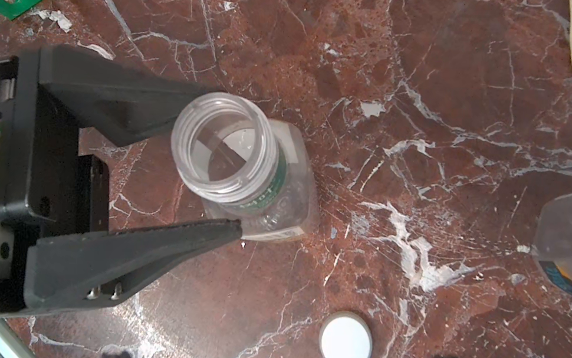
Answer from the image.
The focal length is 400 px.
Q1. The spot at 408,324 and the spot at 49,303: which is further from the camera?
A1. the spot at 408,324

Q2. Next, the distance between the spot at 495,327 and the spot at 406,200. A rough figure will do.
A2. 108 mm

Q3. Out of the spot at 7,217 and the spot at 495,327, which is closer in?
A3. the spot at 7,217

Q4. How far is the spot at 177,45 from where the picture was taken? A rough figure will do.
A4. 389 mm

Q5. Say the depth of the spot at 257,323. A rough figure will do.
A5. 338 mm

